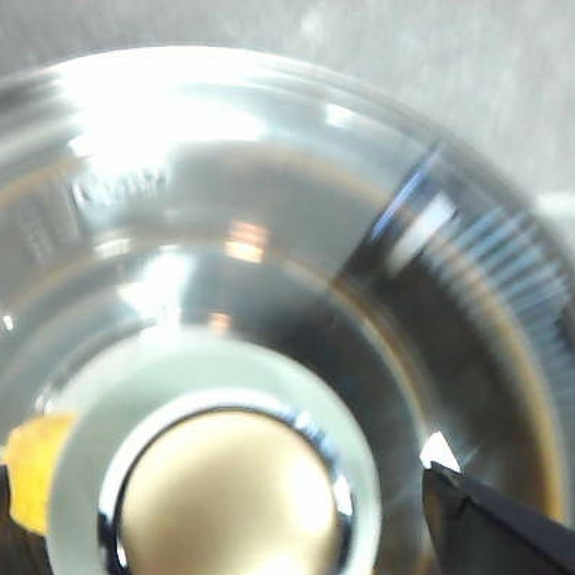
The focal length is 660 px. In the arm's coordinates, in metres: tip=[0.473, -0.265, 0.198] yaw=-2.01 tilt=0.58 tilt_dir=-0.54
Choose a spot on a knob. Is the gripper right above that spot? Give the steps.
Knob: pixel (215, 545)
Where the gripper would land: (218, 486)
Error right in the image: about -0.001 m
Error up in the image: about -0.010 m
Image right, in the arm's axes = (cos(yaw), sin(yaw)) = (cos(-2.01), sin(-2.01)) = (-0.425, -0.905)
Image up, in the arm's axes = (-sin(yaw), cos(yaw)) = (0.905, -0.425)
Move = error right * image right + error up * image up = -0.001 * (-0.425, -0.905) + (-0.010) * (0.905, -0.425) = (-0.009, 0.005) m
New position = tip + move = (0.473, -0.265) + (-0.009, 0.005) = (0.464, -0.260) m
Length of the move = sqrt((-0.009)^2 + 0.005^2) = 0.010 m
Lined up (within 0.02 m)? 0.010 < 0.02, so yes
